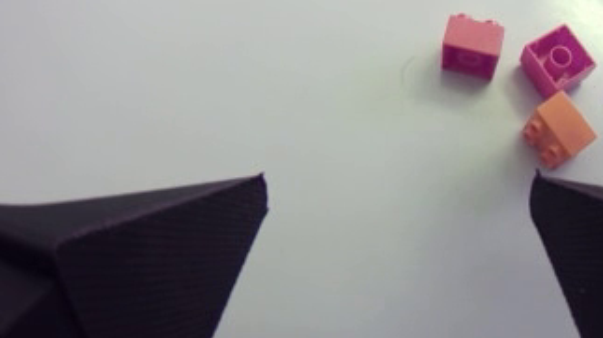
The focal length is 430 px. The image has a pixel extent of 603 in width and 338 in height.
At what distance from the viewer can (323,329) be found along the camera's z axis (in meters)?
0.225

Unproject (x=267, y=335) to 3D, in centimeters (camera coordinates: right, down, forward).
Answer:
(-2.3, 9.6, 23.3)

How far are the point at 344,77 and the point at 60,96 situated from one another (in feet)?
0.802

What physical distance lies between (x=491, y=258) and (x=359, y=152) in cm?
9.4

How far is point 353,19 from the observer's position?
0.257 m

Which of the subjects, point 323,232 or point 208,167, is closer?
point 323,232

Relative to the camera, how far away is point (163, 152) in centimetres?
27.6

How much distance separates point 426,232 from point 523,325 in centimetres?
7.6

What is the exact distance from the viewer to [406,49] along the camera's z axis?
0.243 metres

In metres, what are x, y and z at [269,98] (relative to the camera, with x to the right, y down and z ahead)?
(-0.020, -0.043, 0.261)

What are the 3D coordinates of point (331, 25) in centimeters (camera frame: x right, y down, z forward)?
(1.8, -9.1, 26.1)

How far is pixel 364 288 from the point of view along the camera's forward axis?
0.731 feet

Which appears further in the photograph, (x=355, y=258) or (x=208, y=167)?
(x=208, y=167)

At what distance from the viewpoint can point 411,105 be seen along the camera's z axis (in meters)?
0.235

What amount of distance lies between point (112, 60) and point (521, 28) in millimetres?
300

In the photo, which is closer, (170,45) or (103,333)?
(103,333)

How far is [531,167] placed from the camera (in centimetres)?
20.9

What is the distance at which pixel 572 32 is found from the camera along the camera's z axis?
19.3cm

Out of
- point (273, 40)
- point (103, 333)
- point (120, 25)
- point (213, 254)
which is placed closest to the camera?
point (103, 333)

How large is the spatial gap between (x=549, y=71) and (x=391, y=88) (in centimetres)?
9.3

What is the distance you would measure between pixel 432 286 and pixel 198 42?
8.63 inches

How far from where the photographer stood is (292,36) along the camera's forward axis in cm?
26.7

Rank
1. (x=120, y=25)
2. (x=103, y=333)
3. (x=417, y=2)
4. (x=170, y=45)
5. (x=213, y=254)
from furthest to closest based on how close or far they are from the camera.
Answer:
(x=120, y=25) > (x=170, y=45) > (x=417, y=2) > (x=213, y=254) > (x=103, y=333)
